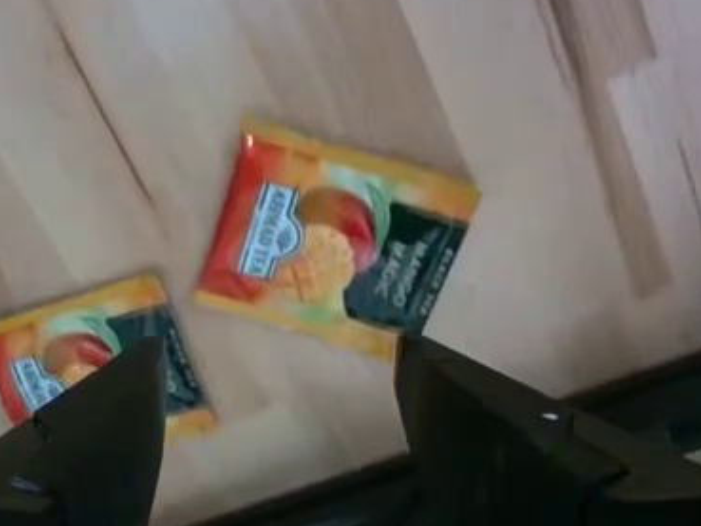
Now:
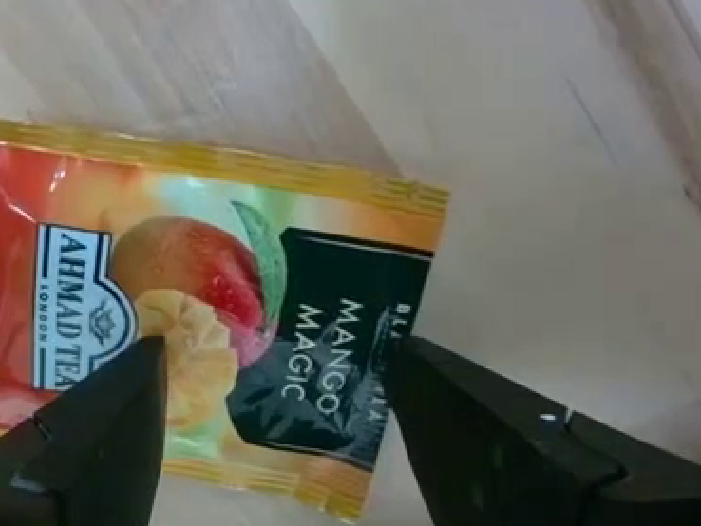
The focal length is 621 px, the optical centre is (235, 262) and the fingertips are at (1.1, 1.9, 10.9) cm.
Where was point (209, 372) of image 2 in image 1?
[337, 274]
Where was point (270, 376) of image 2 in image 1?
[370, 280]
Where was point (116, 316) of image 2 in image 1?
[293, 236]
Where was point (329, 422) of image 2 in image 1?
[398, 311]
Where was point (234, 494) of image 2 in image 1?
[337, 349]
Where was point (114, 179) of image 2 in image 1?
[308, 162]
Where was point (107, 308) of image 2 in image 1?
[289, 231]
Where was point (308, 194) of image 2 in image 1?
[407, 184]
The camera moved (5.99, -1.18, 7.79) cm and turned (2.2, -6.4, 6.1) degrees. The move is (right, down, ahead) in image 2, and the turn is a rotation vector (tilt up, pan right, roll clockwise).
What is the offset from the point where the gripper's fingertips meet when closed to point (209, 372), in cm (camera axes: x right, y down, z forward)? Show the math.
Same point in image 1: (337, 274)
Lens distortion: small
Without the rotation = (337, 274) rotated by (-2.2, 6.4, -6.1) degrees = (412, 284)
Disparity in x = 412 - 209 = 203 px
Pixels from centre = 412 - 235 = 177 px
Depth = (focal length * move right - pixels from centre * move ahead) / disparity = (621 * 5.99 - 177 * 7.79) / 203 = (3719.79 - 1378.83) / 203 = 2340.96 / 203 = 11.5 cm
Right of the camera = (x - centre x) * depth / focal length = (209 - 235) * 11.5 / 621 = -0.5 cm
Down from the camera = (y - centre y) * depth / focal length = (372 - 262) * 11.5 / 621 = 2.0 cm
From the fingertips = (right, down, depth) - fingertips = (-0.5, 2.0, 11.5) - (1.1, 1.9, 10.9) = (-1.6, 0.1, 0.6) cm
Between the fingers? yes
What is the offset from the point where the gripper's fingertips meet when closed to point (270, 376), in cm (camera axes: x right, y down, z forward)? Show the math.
Same point in image 1: (370, 280)
Lens distortion: small
Without the rotation = (370, 280) rotated by (-2.2, 6.4, -6.1) degrees = (447, 286)
Disparity in x = 447 - 270 = 177 px
Pixels from centre = 447 - 235 = 212 px
Depth = (focal length * move right - pixels from centre * move ahead) / disparity = (621 * 5.99 - 212 * 7.79) / 177 = (3719.79 - 1651.48) / 177 = 2068.31 / 177 = 11.7 cm
Right of the camera = (x - centre x) * depth / focal length = (270 - 235) * 11.7 / 621 = 0.7 cm
Down from the camera = (y - centre y) * depth / focal length = (376 - 262) * 11.7 / 621 = 2.1 cm
From the fingertips = (right, down, depth) - fingertips = (0.7, 2.1, 11.7) - (1.1, 1.9, 10.9) = (-0.4, 0.2, 0.8) cm
Between the fingers? maybe
